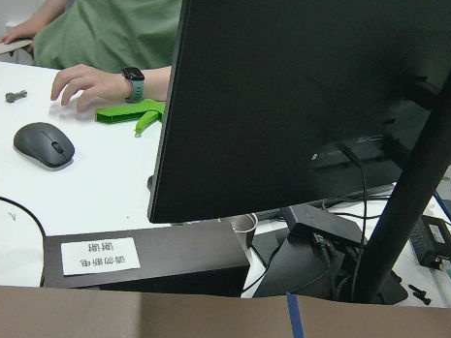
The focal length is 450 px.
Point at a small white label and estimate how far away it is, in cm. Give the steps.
Location: (97, 256)
Endpoints: (62, 260), (136, 252)
Span in the image = √((136 − 62)² + (260 − 252)²) = 74 px
Actual span ≈ 7.9 cm
Depth = focal length × actual span ÷ span in the image = 450 × 7.9 ÷ 74 = 48.0 cm
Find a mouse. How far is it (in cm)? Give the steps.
Location: (39, 139)
Endpoints: (19, 129), (72, 157)
Span in the image = √((72 − 19)² + (157 − 129)²) = 60 px
Actual span ≈ 9.8 cm
Depth = focal length × actual span ÷ span in the image = 450 × 9.8 ÷ 60 = 73.5 cm
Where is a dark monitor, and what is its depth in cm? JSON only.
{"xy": [300, 69], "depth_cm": 39.4}
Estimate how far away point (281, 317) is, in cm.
43.3
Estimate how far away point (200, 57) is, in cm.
34.4
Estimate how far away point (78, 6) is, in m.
1.222
